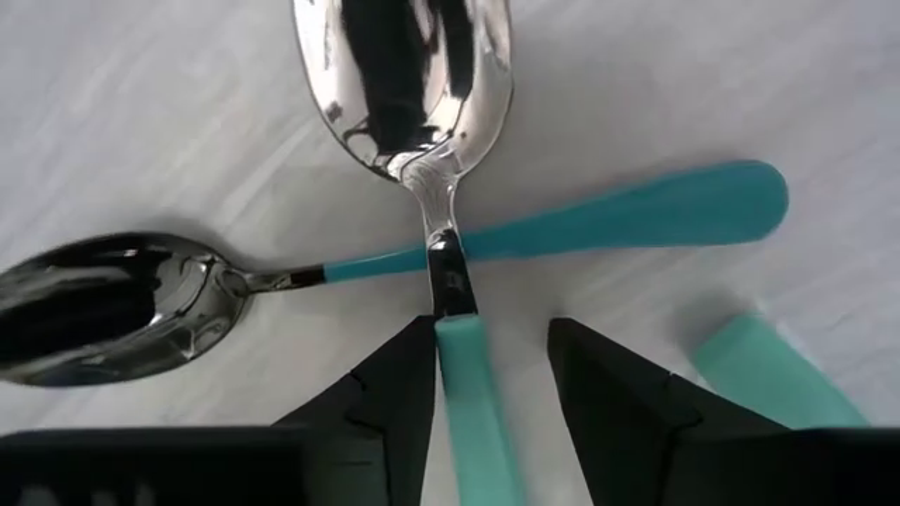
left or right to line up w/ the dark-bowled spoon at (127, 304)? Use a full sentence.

Compared with the jaws, the dark-bowled spoon at (127, 304) is off to the left.

